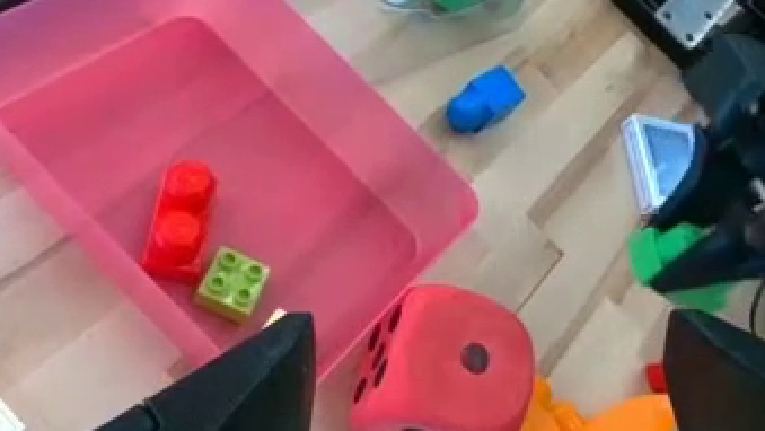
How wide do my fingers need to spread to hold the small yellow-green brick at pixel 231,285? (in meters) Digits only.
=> 0.034
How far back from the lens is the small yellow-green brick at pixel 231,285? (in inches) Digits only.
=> 16.2
